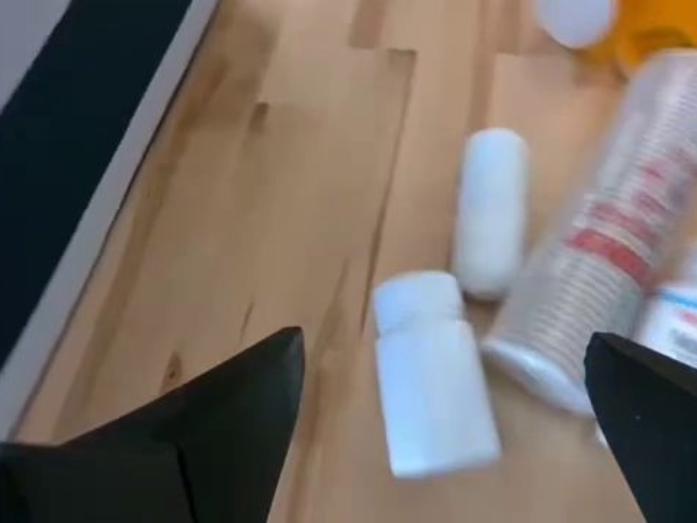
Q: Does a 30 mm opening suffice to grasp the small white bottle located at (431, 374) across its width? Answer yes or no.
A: No
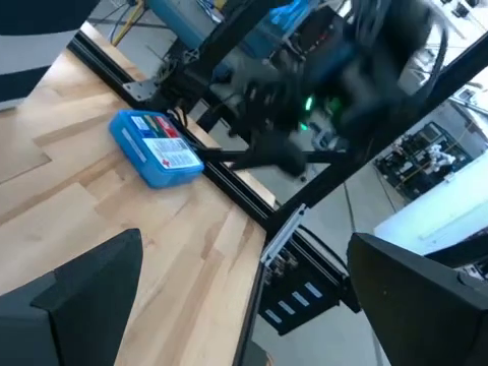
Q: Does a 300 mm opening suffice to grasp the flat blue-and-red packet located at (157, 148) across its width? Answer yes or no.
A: Yes
